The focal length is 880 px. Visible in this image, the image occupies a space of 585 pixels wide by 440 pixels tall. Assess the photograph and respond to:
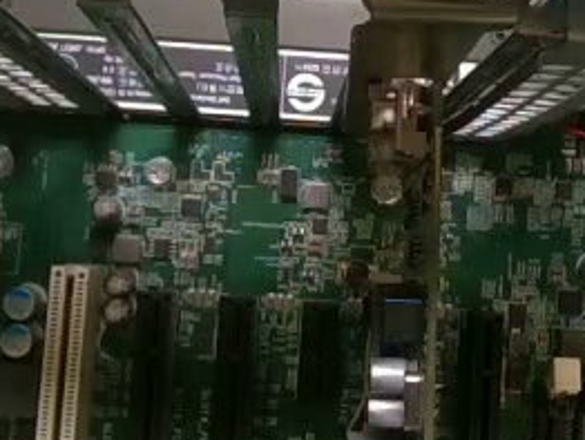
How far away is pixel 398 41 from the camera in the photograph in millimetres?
132

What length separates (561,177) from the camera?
0.230 m

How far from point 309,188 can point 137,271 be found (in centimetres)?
4.9

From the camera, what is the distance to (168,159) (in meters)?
0.229

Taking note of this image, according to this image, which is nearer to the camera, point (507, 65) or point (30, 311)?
point (507, 65)

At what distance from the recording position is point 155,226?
0.749 feet

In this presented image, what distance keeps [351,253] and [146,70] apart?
0.084 meters

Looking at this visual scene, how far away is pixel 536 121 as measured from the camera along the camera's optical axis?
192mm

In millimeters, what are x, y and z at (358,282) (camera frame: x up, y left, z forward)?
(-16, -17, 227)

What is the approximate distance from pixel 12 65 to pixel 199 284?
0.082m

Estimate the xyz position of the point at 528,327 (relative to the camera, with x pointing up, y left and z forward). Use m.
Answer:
(-0.027, -0.061, 0.228)

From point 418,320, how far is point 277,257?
77 millimetres

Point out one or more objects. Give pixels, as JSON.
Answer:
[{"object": "gpu", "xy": [400, 385]}]

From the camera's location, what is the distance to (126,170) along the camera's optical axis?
9.01 inches

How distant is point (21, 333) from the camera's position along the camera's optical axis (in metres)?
0.221

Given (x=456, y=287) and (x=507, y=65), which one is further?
(x=456, y=287)

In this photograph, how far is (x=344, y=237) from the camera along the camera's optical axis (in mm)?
228
